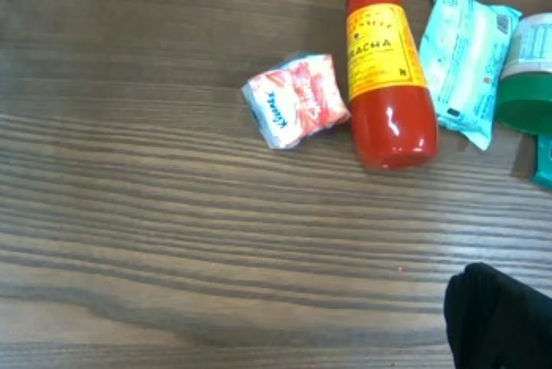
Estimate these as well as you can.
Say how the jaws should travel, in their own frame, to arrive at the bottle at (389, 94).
right 5.0 in; down 3.2 in; forward 10.5 in
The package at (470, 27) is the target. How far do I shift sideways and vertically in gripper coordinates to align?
right 8.5 in; down 2.2 in
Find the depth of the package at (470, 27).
16.8 in
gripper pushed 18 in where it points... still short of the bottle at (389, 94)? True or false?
false
